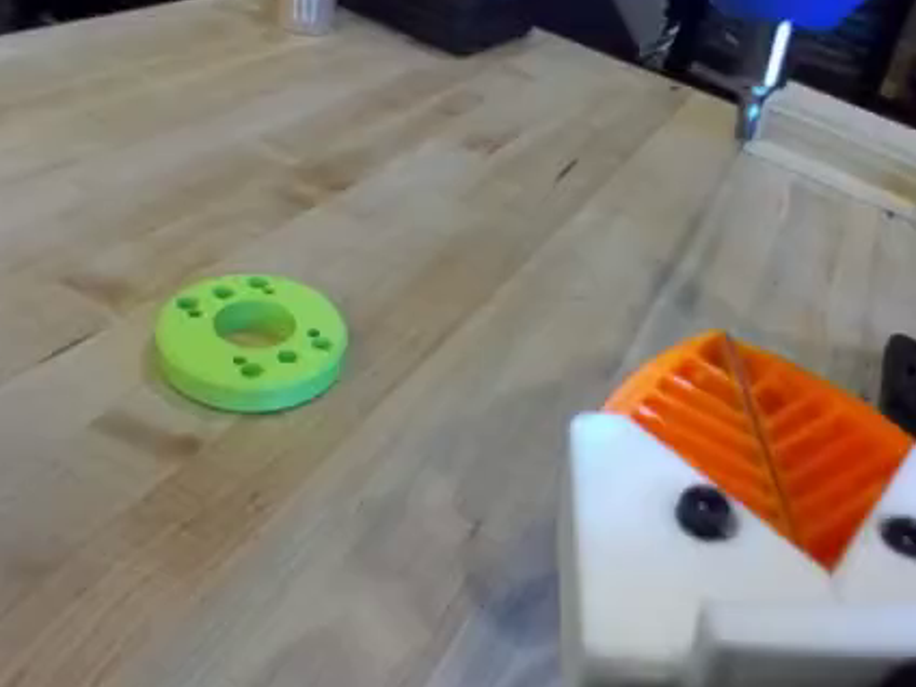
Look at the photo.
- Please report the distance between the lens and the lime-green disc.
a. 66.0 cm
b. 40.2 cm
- b. 40.2 cm
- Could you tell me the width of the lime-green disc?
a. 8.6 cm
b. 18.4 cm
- a. 8.6 cm
